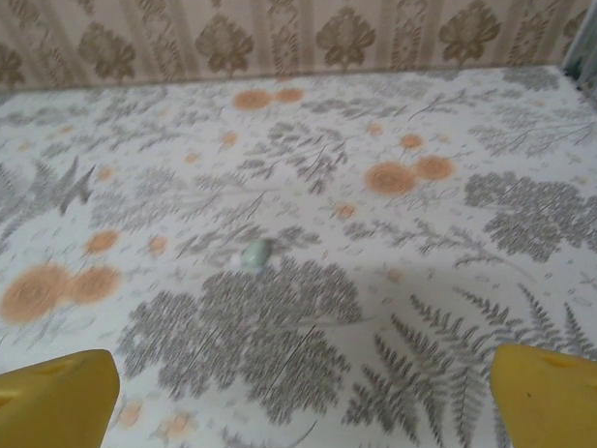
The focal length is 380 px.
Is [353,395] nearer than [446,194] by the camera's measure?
Yes

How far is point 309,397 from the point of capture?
0.212 meters

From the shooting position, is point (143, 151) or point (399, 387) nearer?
point (399, 387)

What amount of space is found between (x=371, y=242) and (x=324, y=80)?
0.748ft

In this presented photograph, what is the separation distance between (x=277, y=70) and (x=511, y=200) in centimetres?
30.8

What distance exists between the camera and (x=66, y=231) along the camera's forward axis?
0.300 m

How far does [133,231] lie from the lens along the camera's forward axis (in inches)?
11.67

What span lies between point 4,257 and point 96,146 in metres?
0.133

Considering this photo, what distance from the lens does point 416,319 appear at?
0.779ft

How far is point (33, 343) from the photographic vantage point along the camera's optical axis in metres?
0.241

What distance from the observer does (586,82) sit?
1.418 ft

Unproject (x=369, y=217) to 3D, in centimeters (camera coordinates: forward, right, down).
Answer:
(29.3, 5.5, -0.5)

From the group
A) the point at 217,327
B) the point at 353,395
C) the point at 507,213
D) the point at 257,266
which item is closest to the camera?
the point at 353,395

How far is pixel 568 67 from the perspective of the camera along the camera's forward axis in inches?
17.47

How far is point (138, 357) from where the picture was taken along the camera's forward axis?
23.2 centimetres

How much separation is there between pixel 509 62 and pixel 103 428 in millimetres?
537

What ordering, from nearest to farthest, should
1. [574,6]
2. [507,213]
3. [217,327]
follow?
[217,327] < [507,213] < [574,6]

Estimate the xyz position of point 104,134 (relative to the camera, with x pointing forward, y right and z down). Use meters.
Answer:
(0.381, -0.197, -0.090)

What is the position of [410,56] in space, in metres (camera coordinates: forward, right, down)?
(0.452, 0.136, -0.202)

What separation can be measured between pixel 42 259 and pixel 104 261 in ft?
0.164

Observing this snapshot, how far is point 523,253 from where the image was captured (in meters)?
0.263

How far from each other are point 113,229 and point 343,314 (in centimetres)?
19.2

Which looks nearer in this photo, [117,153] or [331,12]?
[117,153]
